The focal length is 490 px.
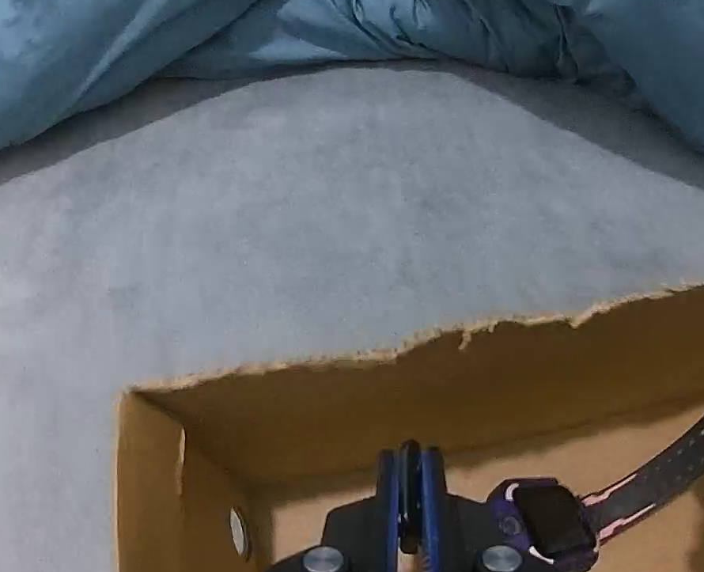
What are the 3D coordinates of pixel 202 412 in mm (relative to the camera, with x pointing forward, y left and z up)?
(136, 45, -36)

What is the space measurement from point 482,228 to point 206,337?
0.573 ft

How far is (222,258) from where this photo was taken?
298 mm

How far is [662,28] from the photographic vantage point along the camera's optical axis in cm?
22.1

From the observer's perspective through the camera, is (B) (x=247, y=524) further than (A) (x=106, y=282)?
No

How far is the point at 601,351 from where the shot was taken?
0.143m

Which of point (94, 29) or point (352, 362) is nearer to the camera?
point (352, 362)

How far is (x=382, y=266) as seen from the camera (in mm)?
280

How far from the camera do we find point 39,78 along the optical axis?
333mm

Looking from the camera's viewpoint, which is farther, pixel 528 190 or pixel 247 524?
pixel 528 190

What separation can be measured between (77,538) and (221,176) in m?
0.257

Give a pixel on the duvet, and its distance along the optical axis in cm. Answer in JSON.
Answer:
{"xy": [679, 14], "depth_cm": 20.6}

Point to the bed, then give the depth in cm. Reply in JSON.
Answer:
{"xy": [100, 259], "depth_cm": 31.3}

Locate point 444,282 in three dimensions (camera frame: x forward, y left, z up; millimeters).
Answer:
(270, -51, 3)

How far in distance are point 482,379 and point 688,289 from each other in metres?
0.071

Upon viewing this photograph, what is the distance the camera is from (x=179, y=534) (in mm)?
124

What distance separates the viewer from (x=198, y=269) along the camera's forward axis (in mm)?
294

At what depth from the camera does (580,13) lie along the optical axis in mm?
258

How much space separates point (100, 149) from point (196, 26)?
0.455 ft
